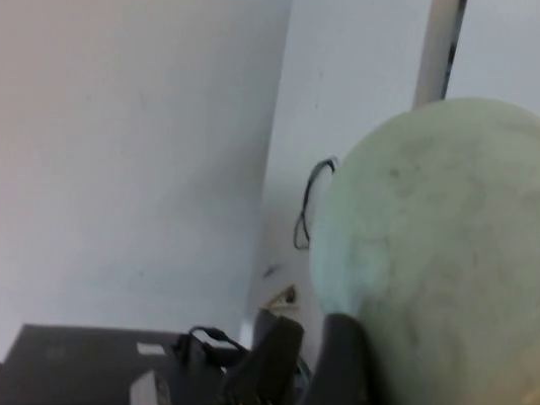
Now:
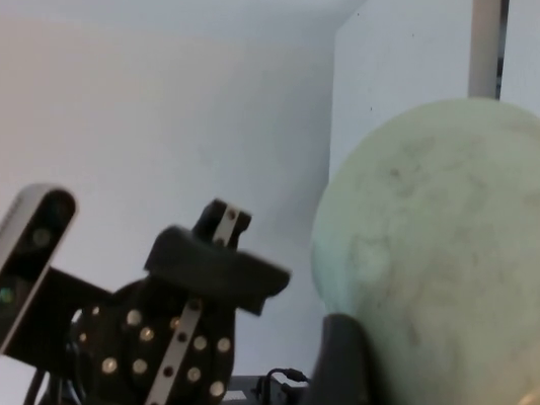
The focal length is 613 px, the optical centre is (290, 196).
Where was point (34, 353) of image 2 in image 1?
moved
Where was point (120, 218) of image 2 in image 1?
[49, 160]
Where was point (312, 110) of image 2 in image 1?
[261, 74]
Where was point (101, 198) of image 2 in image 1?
[31, 138]
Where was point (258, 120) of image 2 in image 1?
[206, 77]
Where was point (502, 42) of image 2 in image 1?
[458, 24]
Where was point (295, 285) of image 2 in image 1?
[225, 248]
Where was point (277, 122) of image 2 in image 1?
[224, 81]
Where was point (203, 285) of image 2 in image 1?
moved
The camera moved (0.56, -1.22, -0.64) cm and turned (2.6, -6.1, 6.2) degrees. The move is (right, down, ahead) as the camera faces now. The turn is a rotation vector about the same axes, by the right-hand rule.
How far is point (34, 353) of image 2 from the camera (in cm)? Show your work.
Match in image 1: it moved, so can't triangulate
Estimated depth ≈ 27.4 cm
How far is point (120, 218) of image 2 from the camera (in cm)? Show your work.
Match in image 1: (49, 160)
Lens distortion: small
Corrected for the turn = (49, 160) rotated by (-2.6, 6.1, -6.2) degrees = (121, 210)
Shift in y = 210 - 218 = -8 px, too small to triangulate
Estimated depth ≈ 106.5 cm
